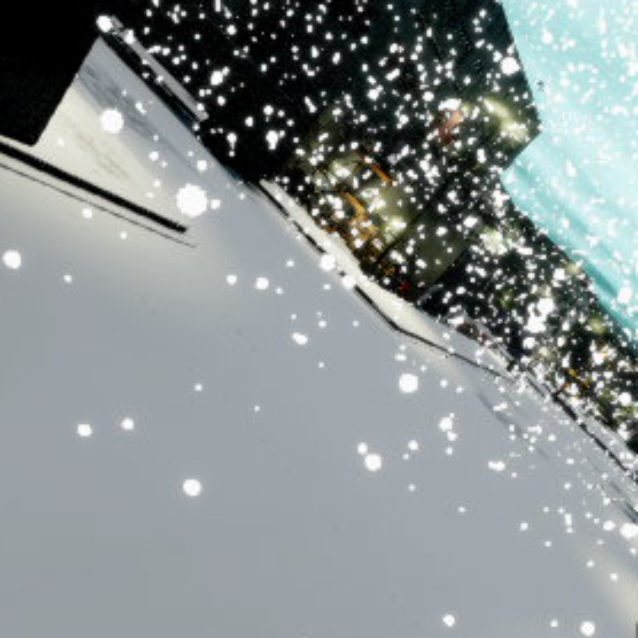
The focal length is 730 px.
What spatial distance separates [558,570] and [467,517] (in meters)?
4.85

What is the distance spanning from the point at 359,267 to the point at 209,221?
1795 cm

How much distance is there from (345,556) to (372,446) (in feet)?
19.4

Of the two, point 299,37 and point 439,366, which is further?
point 299,37

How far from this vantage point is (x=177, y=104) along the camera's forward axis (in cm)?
3919

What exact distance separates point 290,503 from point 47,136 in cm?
975

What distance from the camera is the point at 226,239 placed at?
22.4 meters

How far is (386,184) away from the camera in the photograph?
158 feet

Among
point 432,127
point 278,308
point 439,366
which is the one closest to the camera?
point 278,308

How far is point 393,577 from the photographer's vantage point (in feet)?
36.7

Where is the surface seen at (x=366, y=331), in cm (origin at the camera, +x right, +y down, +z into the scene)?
(174, 66, 2791)

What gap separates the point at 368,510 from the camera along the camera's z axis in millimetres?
12806

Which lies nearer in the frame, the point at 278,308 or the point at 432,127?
the point at 278,308

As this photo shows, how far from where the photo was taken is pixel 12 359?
846 cm

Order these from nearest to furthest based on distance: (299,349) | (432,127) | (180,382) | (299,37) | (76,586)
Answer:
(76,586) → (180,382) → (299,349) → (299,37) → (432,127)

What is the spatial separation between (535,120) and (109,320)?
54.8 metres

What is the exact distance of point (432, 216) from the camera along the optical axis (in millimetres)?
46765

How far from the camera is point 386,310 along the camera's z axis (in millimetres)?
34874

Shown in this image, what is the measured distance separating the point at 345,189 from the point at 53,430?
3949 centimetres

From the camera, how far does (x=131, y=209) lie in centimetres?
1697

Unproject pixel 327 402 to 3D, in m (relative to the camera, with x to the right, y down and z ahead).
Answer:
(0.17, 1.95, 16.46)

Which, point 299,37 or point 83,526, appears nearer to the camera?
point 83,526

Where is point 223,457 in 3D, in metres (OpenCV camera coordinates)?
(-1.37, 2.01, 10.30)
